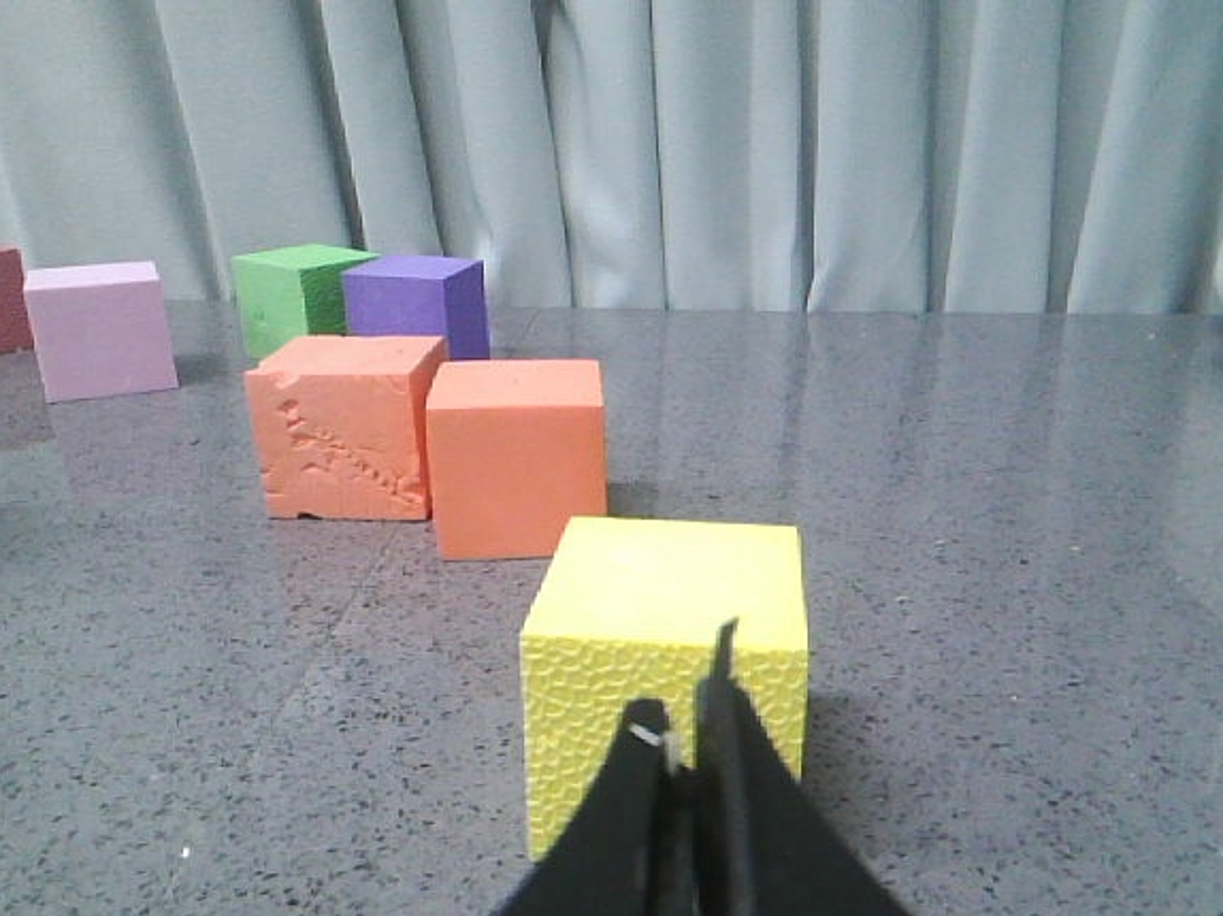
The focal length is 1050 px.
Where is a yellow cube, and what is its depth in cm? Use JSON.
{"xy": [636, 597], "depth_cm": 23.3}
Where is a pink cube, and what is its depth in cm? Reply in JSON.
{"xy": [101, 324], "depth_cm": 54.7}
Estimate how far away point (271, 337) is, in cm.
61.7
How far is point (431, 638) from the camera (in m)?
0.332
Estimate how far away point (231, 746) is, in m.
0.281
